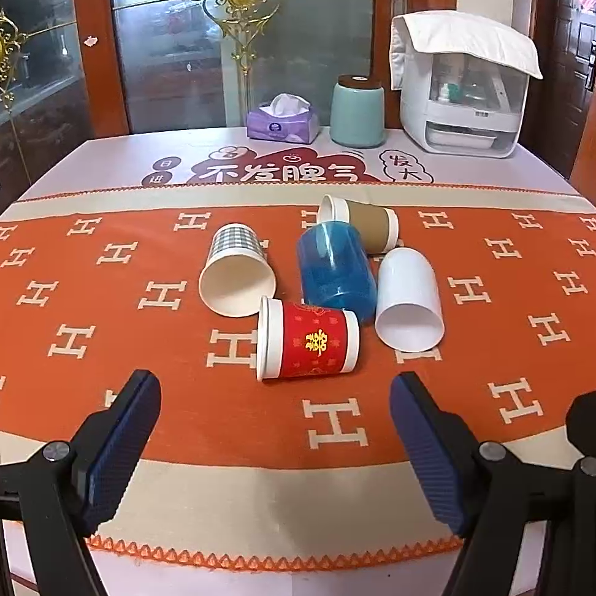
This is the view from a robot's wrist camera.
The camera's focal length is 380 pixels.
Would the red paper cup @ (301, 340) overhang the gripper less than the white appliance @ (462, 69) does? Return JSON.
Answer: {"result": "yes"}
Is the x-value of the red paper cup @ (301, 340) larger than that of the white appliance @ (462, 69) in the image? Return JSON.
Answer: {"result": "no"}
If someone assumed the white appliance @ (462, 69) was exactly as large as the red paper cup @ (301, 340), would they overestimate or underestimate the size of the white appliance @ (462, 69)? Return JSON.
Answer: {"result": "underestimate"}
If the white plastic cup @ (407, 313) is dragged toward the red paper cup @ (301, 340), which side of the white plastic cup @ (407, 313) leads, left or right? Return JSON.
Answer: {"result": "left"}
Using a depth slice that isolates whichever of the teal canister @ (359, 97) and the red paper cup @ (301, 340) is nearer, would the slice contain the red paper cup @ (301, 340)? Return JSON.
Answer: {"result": "yes"}
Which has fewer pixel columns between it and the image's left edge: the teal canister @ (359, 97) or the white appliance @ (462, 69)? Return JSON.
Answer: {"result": "the teal canister"}
